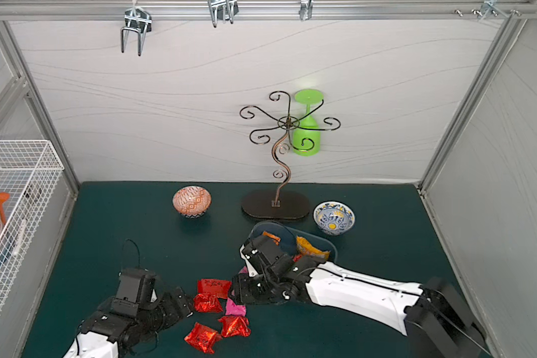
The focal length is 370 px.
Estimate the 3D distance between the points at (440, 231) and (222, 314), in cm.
75.9
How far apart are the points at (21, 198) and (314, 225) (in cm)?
75.0
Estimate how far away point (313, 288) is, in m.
0.620
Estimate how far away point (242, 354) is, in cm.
89.5
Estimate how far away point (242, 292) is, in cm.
78.1
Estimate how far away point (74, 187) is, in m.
1.239
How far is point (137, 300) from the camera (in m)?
0.657
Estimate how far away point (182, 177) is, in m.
1.263
